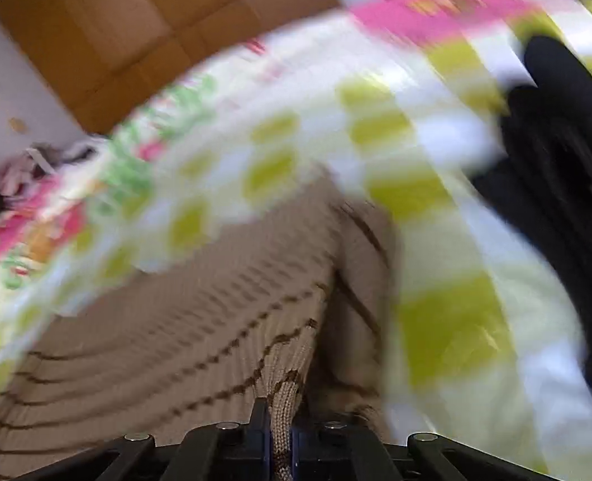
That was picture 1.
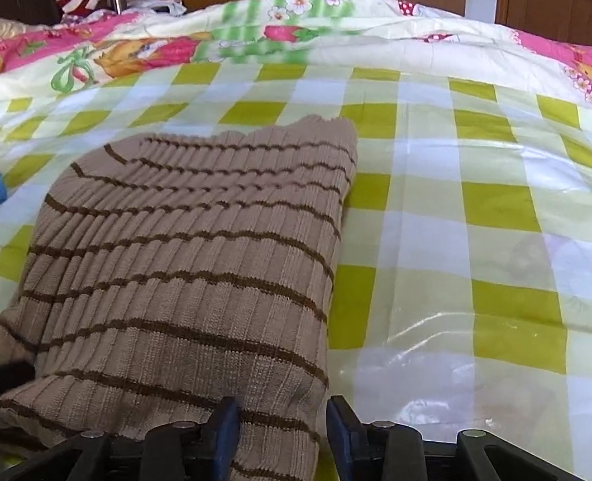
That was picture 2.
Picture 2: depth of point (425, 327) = 19.5 cm
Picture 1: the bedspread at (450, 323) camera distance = 19.1 cm
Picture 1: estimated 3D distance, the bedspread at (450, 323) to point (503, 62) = 32.5 cm
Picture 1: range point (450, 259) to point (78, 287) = 45.3 cm
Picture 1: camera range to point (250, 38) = 198.2 cm
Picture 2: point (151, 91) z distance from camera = 48.1 cm
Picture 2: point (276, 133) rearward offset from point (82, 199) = 6.6 cm
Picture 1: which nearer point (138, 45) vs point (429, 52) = point (429, 52)
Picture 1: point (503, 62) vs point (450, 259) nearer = point (450, 259)
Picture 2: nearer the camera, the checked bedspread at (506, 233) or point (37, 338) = point (37, 338)
